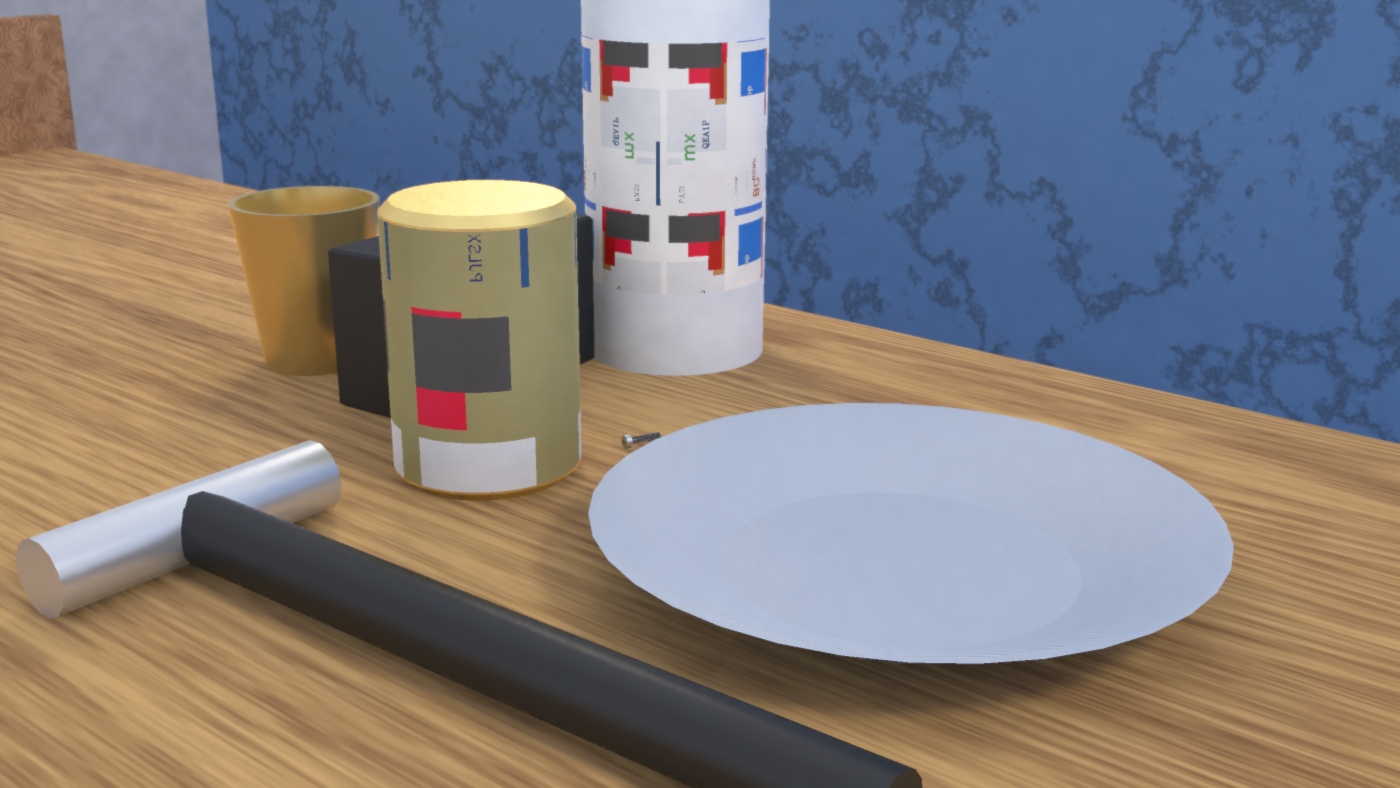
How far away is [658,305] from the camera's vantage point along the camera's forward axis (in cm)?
69.5

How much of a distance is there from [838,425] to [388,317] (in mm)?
179

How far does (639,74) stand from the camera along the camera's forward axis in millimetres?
662

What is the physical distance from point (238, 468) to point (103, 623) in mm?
75

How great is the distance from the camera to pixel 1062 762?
0.40 meters

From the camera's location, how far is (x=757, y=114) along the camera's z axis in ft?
2.26

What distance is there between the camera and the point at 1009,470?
561 millimetres

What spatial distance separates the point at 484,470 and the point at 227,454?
124 mm

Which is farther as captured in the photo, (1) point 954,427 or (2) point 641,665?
(1) point 954,427

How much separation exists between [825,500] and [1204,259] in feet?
1.25

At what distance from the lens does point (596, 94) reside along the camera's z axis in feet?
2.23

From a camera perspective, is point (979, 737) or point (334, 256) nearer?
point (979, 737)

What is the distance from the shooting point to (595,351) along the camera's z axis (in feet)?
2.38

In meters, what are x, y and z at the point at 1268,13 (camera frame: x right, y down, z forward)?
(0.298, -0.200, 0.776)

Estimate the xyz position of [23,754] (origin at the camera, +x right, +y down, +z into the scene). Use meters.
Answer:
(-0.182, 0.097, 0.397)

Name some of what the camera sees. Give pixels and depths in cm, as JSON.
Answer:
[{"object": "bolt", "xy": [638, 439], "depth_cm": 61.5}, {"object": "cup", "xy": [297, 267], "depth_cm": 67.7}]

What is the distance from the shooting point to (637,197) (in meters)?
0.68

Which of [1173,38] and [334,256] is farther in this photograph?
[1173,38]
